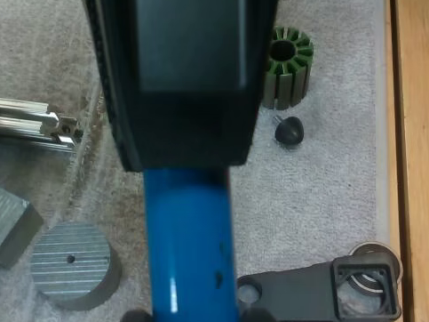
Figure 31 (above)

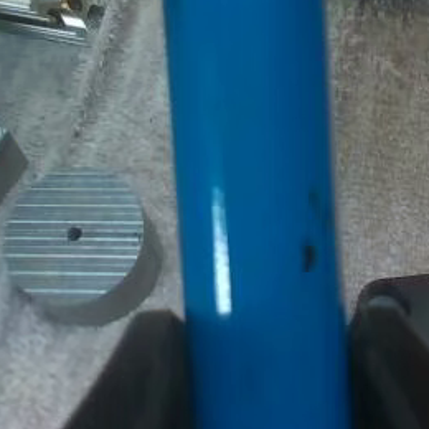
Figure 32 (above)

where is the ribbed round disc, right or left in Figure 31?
Left
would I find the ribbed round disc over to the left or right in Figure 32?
Left
